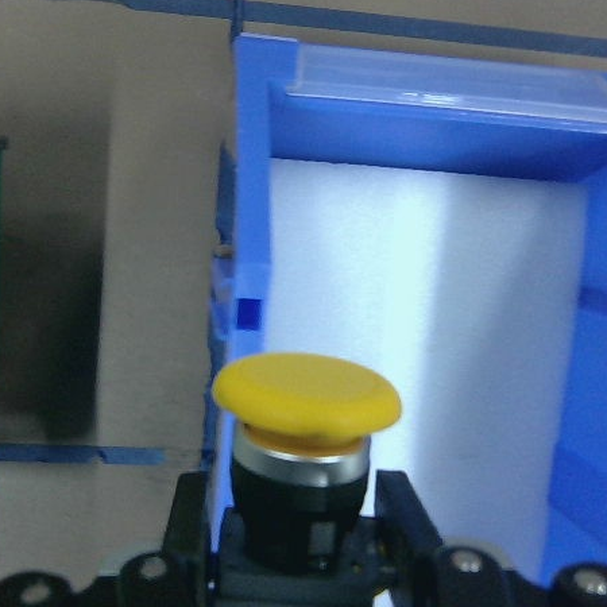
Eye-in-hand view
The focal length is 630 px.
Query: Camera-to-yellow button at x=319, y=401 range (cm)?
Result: ~13.3 cm.
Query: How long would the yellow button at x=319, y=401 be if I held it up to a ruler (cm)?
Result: ~4.1 cm.
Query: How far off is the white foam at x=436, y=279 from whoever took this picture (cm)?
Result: ~31.8 cm.
